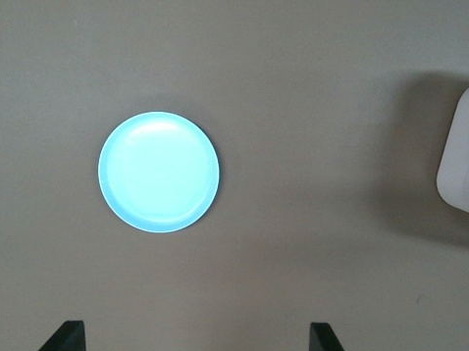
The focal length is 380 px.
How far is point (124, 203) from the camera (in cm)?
60.3
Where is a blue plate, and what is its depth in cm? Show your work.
Pixel: (157, 166)
Opposite edges: (98, 172), (219, 172)
Size in the image = 219 - 98 = 121 px
Real size ≈ 18.7 cm
Distance from the camera = focal length * real size / size in the image = 380 * 18.7 / 121 = 58.7 cm
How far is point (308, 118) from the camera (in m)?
0.582
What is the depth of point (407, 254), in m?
0.615
